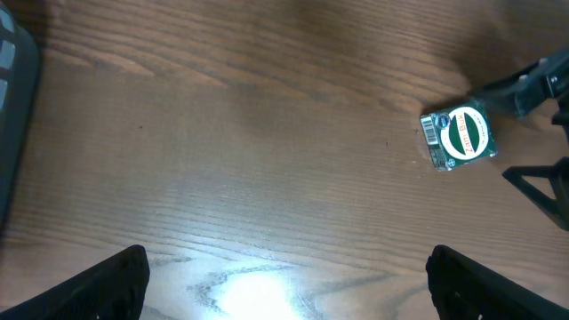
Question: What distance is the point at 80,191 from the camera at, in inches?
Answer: 11.3 in

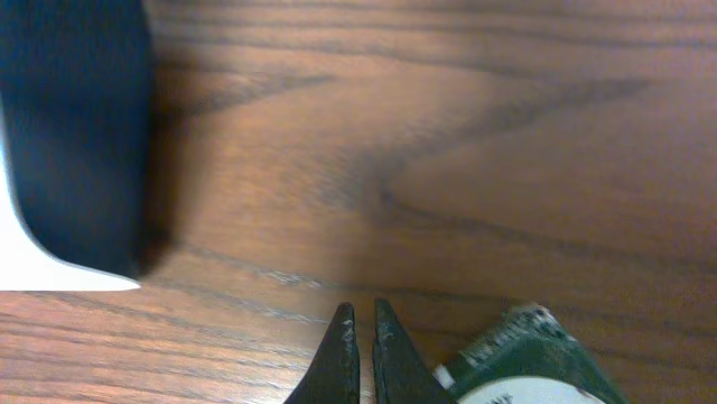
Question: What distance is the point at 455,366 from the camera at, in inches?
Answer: 4.3 in

